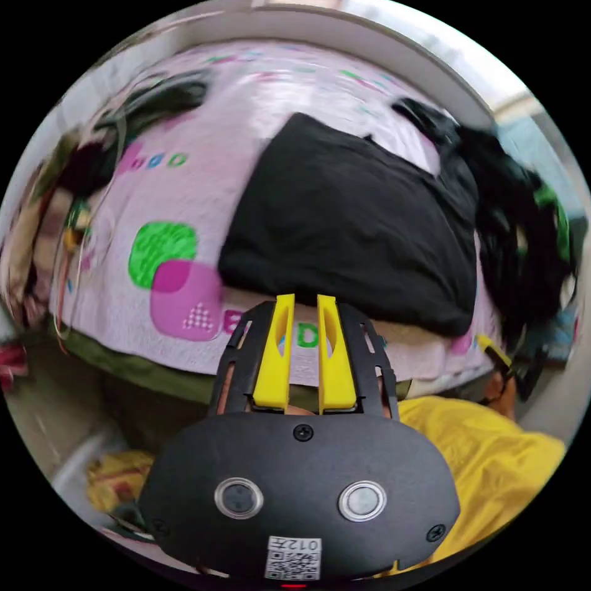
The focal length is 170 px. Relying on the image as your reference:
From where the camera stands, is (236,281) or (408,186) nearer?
(236,281)

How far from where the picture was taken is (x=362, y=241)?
0.27m

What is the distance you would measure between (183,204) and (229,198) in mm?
84

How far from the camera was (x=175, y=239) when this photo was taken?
23.9 cm

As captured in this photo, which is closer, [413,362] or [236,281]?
[236,281]

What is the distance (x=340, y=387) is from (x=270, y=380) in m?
0.03

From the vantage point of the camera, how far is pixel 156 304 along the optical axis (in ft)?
0.73

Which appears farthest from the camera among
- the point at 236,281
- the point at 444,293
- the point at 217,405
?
the point at 444,293

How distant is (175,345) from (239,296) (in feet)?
0.42

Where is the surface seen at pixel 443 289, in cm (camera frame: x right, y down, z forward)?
(33.1, -1.6, 30.5)

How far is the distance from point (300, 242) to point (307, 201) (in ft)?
0.23

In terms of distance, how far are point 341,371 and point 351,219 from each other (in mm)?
258

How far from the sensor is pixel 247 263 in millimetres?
235

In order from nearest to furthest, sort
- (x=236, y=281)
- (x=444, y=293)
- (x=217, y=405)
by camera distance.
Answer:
1. (x=217, y=405)
2. (x=236, y=281)
3. (x=444, y=293)

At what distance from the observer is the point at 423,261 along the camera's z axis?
29.3 centimetres

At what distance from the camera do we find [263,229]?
0.778 ft

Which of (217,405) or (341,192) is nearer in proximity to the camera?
(217,405)

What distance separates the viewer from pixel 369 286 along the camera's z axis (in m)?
0.26

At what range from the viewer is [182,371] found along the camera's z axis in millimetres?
230

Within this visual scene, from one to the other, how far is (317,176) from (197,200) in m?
0.21

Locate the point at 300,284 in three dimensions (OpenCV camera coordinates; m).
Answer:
(0.007, -0.016, 0.247)

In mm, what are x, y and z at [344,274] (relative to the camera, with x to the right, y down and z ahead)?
(74, -33, 256)

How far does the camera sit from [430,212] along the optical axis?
1.055 ft
